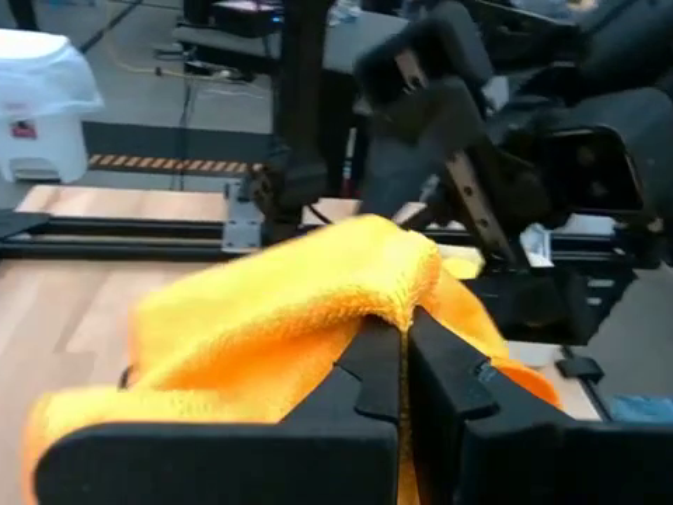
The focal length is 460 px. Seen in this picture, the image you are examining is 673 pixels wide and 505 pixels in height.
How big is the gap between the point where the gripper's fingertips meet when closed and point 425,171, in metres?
0.106

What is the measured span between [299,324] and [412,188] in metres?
0.108

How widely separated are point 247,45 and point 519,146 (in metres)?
0.981

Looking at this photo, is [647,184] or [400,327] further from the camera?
[647,184]

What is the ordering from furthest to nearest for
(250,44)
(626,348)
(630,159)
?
1. (626,348)
2. (250,44)
3. (630,159)

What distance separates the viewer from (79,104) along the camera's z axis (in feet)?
6.946

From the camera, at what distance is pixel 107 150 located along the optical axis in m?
2.532

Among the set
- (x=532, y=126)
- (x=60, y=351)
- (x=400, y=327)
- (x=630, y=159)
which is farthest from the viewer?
(x=60, y=351)

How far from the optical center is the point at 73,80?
2086 mm

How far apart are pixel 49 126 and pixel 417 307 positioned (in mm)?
2459

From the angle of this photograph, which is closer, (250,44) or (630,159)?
(630,159)

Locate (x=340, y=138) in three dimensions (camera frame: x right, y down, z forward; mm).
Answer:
(9, -265, 1061)

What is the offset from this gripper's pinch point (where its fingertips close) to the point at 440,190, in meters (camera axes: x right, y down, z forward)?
(0.042, -0.054, 0.134)

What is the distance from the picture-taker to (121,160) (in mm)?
2468

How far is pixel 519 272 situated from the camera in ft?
0.778

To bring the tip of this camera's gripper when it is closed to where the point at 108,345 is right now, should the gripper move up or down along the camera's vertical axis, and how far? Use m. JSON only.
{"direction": "down", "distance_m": 0.084}

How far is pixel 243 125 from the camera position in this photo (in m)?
2.948

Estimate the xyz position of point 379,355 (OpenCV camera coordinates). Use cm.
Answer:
(0.7, 1.8, 7.8)

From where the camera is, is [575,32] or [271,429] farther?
[575,32]

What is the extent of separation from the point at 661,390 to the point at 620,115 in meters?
1.970

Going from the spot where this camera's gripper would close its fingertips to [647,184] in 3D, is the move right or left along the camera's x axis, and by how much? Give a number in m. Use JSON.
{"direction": "right", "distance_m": 0.117}

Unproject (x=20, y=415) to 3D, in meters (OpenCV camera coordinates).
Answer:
(-0.301, 0.156, 0.440)

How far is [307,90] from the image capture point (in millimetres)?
519

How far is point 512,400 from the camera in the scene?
0.062m

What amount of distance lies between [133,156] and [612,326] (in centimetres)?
254.2

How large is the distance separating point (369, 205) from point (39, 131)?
2.389 metres

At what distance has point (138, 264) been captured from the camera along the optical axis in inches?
24.65
